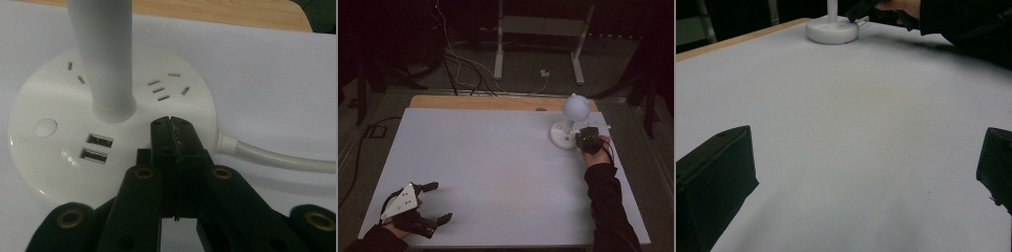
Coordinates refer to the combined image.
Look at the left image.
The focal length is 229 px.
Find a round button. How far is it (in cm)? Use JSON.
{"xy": [44, 126], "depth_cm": 12.3}
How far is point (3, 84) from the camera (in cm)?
17.5
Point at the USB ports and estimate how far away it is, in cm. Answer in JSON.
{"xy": [100, 141], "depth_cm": 11.9}
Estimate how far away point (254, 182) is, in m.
0.143
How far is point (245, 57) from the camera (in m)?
0.202
